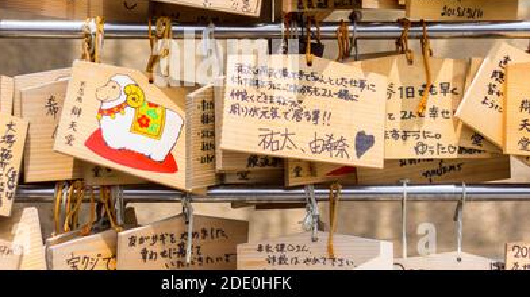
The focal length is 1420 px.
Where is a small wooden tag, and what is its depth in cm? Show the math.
Position in the image: (304, 110)
Endpoints: (225, 96), (383, 123)
Size in pixels = sqrt((383 - 225)^2 + (123 - 96)^2) = 160 px
Actual size ≈ 13.7 cm
Distance = focal length * actual size / size in pixels = 1420 * 13.7 / 160 = 121.6 cm
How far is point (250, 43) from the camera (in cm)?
126.0
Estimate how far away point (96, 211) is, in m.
1.293
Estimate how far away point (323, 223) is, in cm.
127.4
